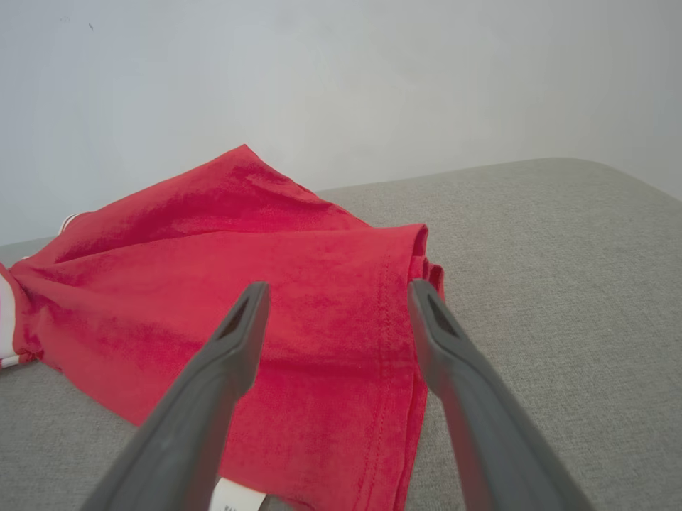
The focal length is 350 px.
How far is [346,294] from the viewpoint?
0.200 metres

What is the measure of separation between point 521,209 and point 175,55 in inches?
20.80

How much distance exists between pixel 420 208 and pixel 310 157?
29.8 cm

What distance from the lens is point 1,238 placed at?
0.691 metres

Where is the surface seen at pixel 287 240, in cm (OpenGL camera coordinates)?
(-3.9, 1.0, -25.8)

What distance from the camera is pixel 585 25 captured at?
1.630 feet

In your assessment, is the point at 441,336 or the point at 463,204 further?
the point at 463,204

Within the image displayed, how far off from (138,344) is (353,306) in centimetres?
15.3

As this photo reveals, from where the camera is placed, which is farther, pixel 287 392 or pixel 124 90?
pixel 124 90

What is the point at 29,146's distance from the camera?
602 mm

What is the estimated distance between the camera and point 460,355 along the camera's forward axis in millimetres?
79

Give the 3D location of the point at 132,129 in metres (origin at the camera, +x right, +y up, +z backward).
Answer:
(-0.341, 0.206, -0.587)

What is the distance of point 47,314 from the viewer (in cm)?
27.6

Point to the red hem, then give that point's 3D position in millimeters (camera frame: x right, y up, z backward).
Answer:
(393,311), at (28, -30, -182)

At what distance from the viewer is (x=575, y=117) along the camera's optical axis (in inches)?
21.97

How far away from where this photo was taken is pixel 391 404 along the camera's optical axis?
178 millimetres

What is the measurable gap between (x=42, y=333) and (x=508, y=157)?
65.2 cm

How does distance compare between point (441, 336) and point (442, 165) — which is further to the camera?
point (442, 165)
